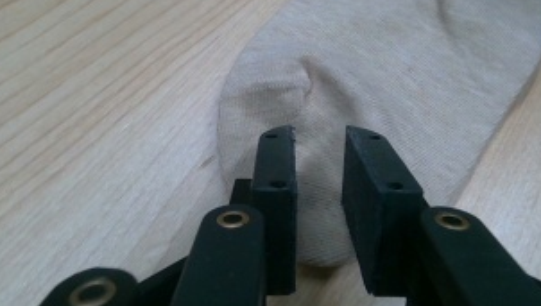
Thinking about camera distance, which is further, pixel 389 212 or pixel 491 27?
pixel 491 27

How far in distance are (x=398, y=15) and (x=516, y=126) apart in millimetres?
54

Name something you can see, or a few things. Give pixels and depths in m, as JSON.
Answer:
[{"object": "sock", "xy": [402, 38], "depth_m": 0.126}]

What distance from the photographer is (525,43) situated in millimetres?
126

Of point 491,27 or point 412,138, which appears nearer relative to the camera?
point 412,138

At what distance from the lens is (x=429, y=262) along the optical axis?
0.062m

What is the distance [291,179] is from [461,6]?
0.104 m

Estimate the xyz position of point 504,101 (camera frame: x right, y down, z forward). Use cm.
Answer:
(7.2, -1.6, 11.6)

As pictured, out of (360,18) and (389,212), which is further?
(360,18)

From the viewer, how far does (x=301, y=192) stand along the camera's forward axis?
0.098 meters

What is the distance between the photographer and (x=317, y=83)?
11.3cm

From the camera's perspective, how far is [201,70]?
0.430 feet

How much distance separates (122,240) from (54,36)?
79 mm

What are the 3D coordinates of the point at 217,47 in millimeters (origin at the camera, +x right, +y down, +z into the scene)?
(-18, -37, 135)

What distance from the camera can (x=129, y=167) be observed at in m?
0.116

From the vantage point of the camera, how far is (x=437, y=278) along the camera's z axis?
0.059 meters

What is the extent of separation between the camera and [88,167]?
11.6cm

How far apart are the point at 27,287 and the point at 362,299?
0.283 ft
